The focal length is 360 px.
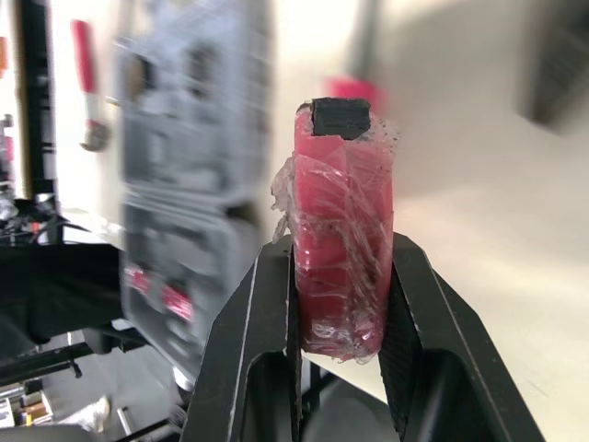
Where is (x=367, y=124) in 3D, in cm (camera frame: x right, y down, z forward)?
(1.3, -1.8, 6.7)

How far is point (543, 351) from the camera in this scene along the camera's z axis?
0.364 feet

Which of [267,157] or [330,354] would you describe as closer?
[330,354]

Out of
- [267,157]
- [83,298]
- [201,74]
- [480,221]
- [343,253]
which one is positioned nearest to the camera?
[343,253]

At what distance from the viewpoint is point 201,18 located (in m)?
0.225

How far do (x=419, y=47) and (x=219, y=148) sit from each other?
13.2cm

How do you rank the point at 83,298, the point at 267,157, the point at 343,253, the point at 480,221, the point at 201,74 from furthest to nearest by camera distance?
the point at 83,298, the point at 201,74, the point at 267,157, the point at 480,221, the point at 343,253

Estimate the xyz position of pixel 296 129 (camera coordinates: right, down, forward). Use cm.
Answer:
(0.0, -1.8, 7.1)

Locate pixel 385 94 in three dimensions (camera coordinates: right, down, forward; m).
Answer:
(0.036, -0.051, 0.144)

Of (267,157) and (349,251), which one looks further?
(267,157)

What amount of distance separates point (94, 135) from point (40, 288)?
0.553 m

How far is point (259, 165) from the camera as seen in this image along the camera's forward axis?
0.645 feet

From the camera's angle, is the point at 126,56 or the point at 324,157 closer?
the point at 324,157

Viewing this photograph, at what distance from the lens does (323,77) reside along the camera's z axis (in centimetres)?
16.7

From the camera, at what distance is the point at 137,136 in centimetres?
31.7

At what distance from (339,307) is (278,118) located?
139 mm

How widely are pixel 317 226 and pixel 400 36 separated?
11.1cm

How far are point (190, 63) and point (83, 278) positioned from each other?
774mm

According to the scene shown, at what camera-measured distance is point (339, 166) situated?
2.48 inches

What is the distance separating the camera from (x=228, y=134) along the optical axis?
21.7cm

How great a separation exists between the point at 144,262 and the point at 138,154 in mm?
96

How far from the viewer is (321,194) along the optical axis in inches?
2.49

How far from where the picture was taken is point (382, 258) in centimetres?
6.5
